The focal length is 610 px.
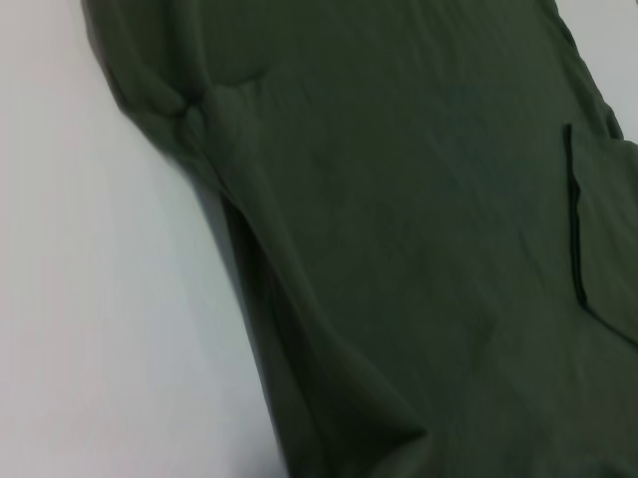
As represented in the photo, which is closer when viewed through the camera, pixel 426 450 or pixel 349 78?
pixel 426 450

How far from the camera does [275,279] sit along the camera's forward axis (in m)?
0.249

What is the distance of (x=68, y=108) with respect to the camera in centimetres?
23.2

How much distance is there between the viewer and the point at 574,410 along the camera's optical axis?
36.7 cm

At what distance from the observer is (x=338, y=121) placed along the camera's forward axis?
32.7cm

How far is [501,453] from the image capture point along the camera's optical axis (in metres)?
0.310

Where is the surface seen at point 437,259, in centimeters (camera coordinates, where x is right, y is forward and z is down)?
(6.9, 33.6, 0.9)

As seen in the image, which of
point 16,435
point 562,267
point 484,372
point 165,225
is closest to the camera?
point 16,435

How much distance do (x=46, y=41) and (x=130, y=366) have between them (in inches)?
5.08

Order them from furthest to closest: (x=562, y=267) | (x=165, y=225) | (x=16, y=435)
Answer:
(x=562, y=267) → (x=165, y=225) → (x=16, y=435)

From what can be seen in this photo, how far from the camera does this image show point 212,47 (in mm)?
283

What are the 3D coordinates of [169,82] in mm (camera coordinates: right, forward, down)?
(-60, 257, -68)

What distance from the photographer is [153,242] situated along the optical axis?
0.235 metres

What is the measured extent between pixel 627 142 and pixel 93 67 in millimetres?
481

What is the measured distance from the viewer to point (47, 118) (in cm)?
22.5

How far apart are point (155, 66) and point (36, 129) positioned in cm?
6.0

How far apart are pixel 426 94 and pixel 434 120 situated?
20mm

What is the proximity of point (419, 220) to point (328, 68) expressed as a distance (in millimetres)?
99

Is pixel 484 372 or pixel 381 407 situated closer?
pixel 381 407

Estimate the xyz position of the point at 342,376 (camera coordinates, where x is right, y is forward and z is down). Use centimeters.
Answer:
(1.2, 24.7, 5.5)

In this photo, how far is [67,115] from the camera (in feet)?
0.755

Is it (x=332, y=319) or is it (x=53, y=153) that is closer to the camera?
(x=53, y=153)

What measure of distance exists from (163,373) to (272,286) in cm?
5.7
